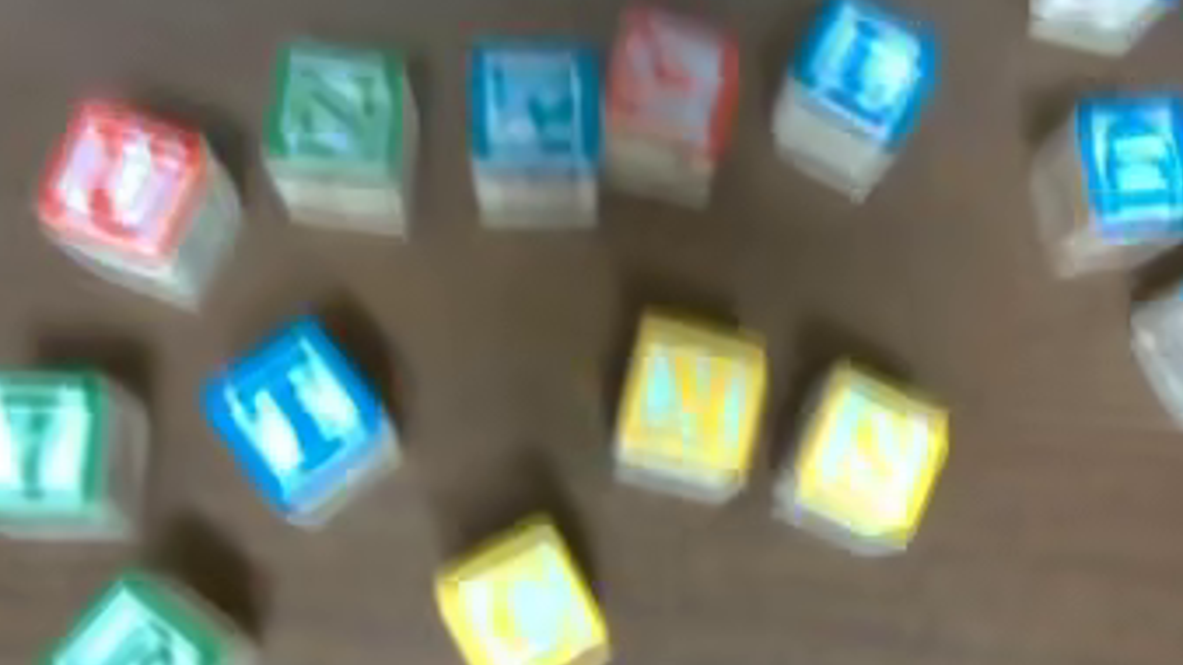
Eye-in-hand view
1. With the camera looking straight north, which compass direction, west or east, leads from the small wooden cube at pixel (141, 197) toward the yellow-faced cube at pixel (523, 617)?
east
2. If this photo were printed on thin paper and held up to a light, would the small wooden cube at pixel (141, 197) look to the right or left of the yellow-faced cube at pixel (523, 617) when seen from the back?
right
